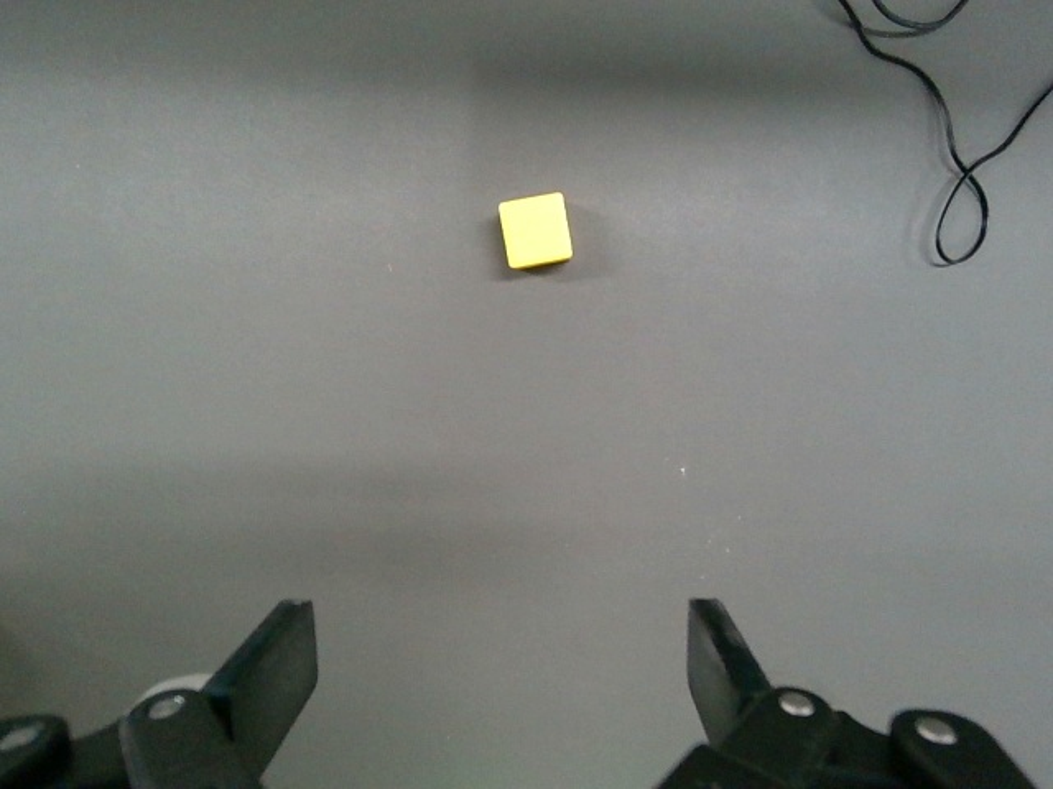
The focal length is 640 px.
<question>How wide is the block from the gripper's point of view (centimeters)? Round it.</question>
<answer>5 cm</answer>
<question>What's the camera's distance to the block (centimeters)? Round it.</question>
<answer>49 cm</answer>
